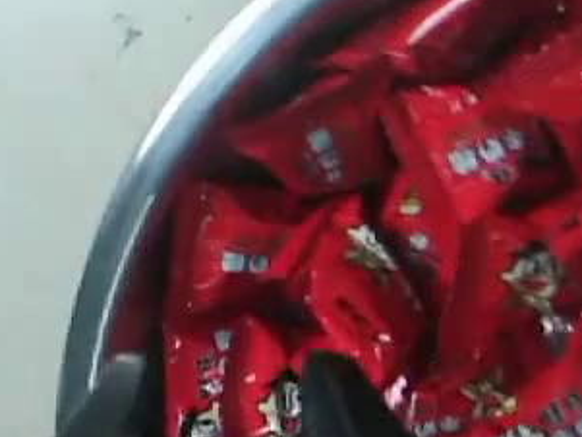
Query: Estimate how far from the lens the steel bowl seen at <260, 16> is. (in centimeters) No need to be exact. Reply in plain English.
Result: The depth is 17 cm.
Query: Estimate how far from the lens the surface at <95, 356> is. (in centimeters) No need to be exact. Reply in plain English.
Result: The depth is 18 cm.
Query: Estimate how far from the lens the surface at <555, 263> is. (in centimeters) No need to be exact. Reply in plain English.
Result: The depth is 17 cm.
